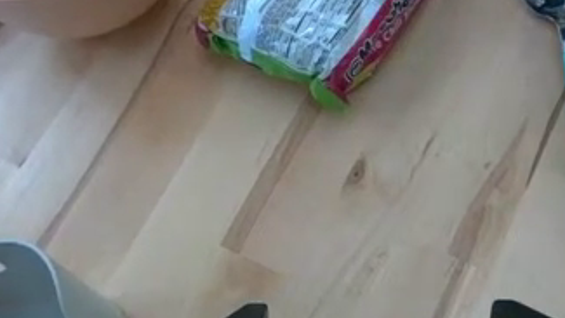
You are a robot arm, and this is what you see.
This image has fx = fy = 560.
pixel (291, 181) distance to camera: 30.8cm
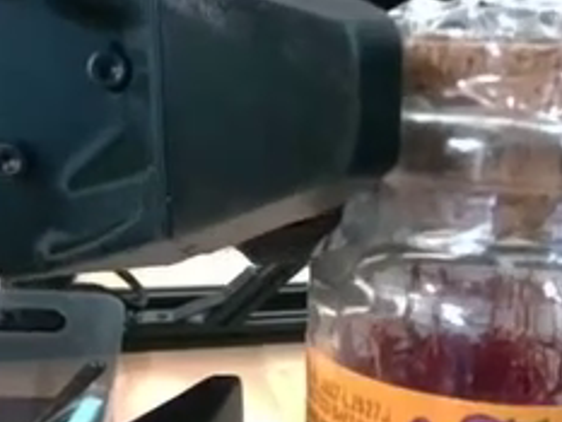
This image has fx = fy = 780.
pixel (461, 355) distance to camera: 6.6cm
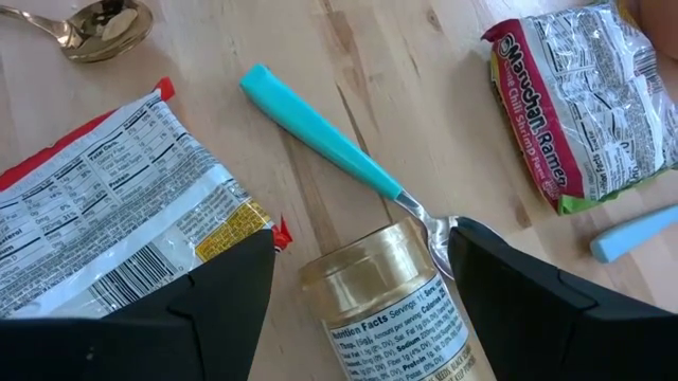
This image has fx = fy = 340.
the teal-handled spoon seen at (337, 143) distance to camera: 19.5cm
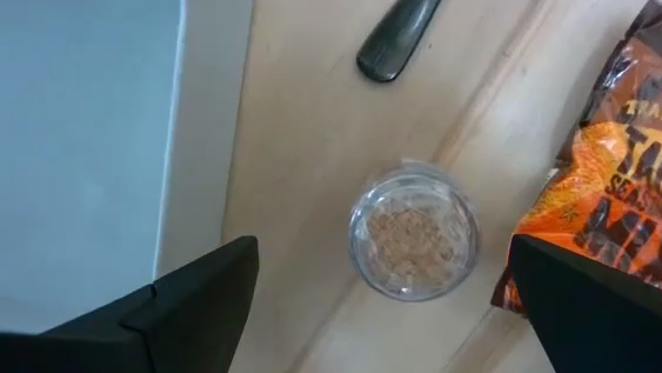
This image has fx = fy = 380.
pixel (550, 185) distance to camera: 13.8cm
